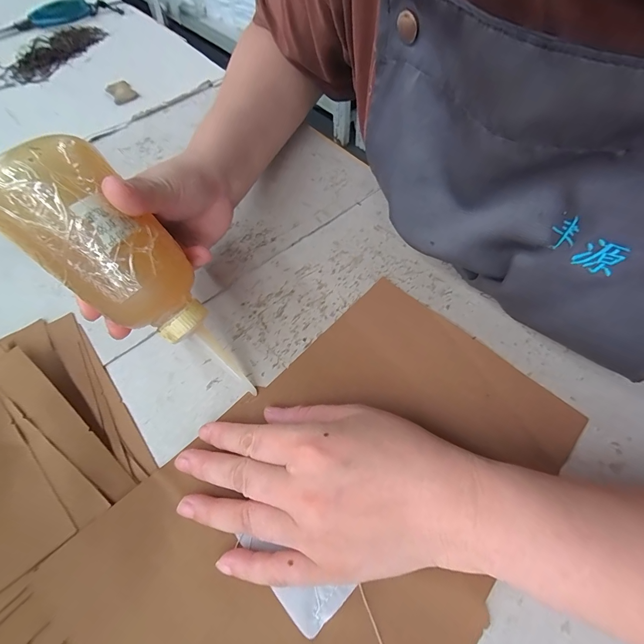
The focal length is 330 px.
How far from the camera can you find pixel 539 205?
0.17 metres

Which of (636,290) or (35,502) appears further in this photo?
(35,502)

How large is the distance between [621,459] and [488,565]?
12.1cm

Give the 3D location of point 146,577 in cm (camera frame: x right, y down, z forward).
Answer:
(-9.7, 14.1, 18.2)

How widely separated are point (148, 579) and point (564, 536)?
0.21 m

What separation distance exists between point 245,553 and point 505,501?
0.444 feet

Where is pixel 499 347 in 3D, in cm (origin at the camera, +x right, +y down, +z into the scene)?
(13.0, 1.9, 24.2)

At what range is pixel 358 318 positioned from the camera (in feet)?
0.85

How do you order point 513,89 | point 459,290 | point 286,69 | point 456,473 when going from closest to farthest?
point 513,89, point 456,473, point 459,290, point 286,69

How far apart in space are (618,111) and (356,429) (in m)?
0.17

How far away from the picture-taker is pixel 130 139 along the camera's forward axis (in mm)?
391

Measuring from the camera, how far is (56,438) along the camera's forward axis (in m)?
0.21

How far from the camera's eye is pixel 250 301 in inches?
10.71

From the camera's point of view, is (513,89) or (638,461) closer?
(513,89)

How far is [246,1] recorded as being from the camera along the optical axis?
177.7cm

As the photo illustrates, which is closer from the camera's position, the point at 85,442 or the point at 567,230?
the point at 567,230

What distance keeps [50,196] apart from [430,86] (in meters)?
0.21

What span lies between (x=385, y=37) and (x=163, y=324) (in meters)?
0.22

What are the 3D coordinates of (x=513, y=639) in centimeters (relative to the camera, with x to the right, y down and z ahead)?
(9.6, 15.9, 16.5)

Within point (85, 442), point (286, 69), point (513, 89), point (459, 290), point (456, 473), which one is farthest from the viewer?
point (286, 69)

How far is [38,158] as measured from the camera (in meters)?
0.15

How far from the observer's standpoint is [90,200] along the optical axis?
0.532ft

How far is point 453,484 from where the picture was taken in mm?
158
